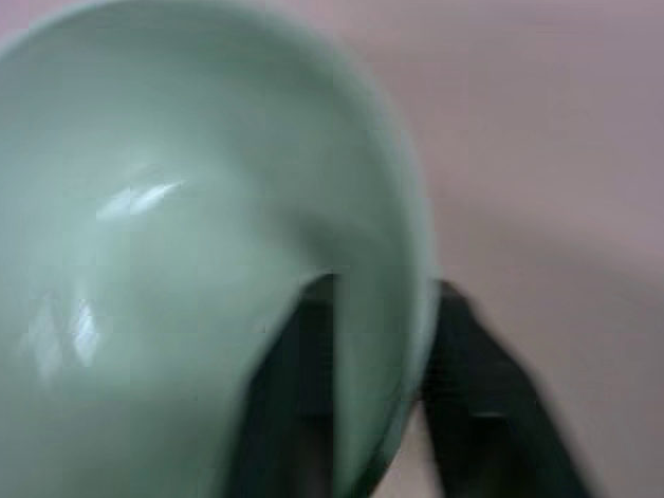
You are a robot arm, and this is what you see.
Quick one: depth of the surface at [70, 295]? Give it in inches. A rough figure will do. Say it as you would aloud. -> five inches
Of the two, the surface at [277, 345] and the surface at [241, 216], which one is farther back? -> the surface at [241, 216]
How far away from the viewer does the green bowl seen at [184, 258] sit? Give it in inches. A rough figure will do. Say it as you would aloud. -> five inches
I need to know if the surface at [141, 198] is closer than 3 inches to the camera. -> no
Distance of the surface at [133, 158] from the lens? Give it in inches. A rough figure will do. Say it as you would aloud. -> five inches
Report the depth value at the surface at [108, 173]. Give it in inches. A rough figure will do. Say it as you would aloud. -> five inches
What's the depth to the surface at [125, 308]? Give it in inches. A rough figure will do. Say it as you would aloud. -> five inches
